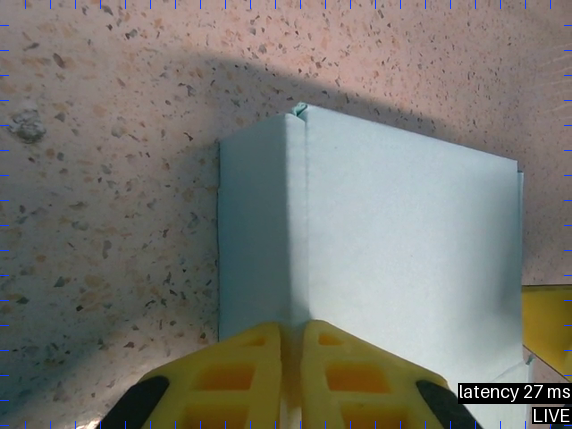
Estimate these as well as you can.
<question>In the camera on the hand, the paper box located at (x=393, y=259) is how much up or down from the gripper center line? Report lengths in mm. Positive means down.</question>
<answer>-8</answer>
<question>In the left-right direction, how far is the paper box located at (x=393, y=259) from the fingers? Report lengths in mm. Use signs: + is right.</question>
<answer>33</answer>
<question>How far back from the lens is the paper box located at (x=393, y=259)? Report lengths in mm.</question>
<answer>113</answer>
